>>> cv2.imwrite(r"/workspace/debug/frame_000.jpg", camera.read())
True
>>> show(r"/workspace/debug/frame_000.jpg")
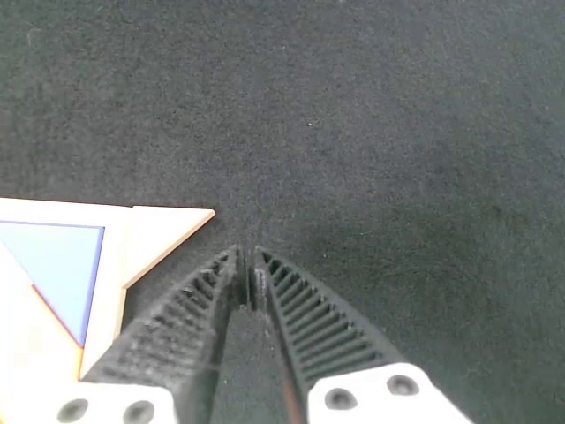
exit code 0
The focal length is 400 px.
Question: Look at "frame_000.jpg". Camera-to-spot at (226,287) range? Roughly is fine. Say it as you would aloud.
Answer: Twelve centimetres

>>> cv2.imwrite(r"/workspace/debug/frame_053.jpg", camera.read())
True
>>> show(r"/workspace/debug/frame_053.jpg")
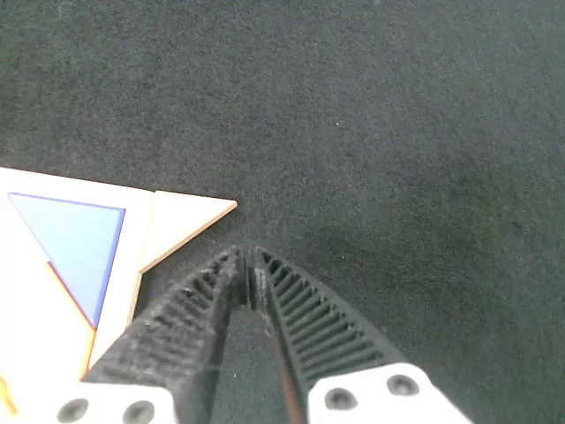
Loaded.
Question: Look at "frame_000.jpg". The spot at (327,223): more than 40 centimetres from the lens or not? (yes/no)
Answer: No

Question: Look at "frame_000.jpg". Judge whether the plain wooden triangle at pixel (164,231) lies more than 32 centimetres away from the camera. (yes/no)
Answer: No

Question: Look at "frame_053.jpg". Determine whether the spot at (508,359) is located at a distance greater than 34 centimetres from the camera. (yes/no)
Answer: No

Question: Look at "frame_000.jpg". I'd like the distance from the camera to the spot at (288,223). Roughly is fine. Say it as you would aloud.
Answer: Nineteen centimetres

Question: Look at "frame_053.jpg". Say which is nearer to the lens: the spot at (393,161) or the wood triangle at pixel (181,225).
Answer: The wood triangle at pixel (181,225)

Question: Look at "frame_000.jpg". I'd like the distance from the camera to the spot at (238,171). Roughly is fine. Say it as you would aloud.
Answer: Nineteen centimetres

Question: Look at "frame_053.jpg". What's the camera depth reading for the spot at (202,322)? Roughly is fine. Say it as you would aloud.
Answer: Ten centimetres

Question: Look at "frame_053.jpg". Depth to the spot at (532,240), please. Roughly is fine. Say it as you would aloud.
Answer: Nineteen centimetres

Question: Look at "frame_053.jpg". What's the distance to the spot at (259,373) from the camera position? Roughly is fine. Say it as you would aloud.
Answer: Sixteen centimetres

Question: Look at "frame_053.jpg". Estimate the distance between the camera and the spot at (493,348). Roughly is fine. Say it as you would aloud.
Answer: Eighteen centimetres

